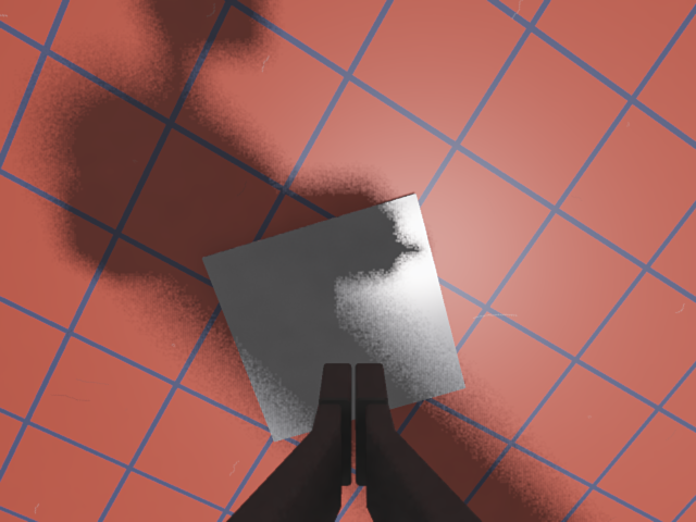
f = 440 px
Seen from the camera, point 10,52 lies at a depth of 16cm.
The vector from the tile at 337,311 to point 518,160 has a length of 9cm.
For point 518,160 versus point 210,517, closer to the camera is point 518,160.
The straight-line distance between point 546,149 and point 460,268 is 6cm.
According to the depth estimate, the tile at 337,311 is 18cm from the camera.
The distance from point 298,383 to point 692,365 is 18cm.
